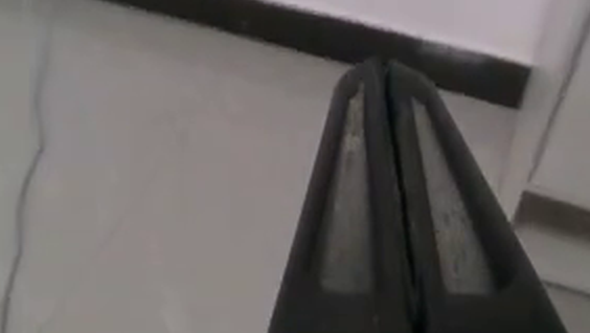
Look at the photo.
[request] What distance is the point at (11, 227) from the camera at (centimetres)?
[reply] 68 cm
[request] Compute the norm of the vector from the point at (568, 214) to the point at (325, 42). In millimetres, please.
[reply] 330 mm
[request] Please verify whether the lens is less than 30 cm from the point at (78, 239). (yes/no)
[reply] No
